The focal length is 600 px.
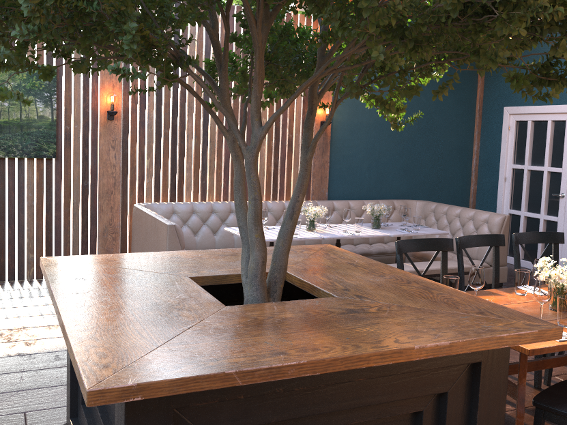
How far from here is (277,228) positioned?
666 cm

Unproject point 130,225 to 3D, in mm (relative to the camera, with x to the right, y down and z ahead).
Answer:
(-1785, 151, 6993)

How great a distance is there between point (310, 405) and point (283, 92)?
1705mm

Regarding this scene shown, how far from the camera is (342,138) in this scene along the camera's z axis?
321 inches

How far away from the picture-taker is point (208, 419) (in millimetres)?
1952

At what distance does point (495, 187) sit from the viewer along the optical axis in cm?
889

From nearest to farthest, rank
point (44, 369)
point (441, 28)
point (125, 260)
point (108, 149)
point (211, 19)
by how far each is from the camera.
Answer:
point (441, 28), point (211, 19), point (125, 260), point (44, 369), point (108, 149)

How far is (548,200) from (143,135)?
5.32 m

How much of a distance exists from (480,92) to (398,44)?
746 cm

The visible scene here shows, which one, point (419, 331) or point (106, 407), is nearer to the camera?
point (419, 331)

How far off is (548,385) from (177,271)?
2.92 meters

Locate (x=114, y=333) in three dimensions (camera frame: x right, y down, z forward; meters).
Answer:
(-0.58, 0.41, 2.05)

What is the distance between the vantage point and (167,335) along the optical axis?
2.06m

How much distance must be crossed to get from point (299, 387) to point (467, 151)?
7716 millimetres

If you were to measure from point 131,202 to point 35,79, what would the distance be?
5.59ft

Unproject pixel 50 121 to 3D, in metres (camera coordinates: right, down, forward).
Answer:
(-2.52, -0.98, 6.39)

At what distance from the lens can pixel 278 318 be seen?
230 centimetres

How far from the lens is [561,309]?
3.28 meters

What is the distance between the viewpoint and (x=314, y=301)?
2572 millimetres

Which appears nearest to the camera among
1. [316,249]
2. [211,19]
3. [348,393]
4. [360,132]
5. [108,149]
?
[348,393]

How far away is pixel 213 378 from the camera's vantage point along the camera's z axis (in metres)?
1.76

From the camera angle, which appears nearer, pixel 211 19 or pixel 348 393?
pixel 348 393
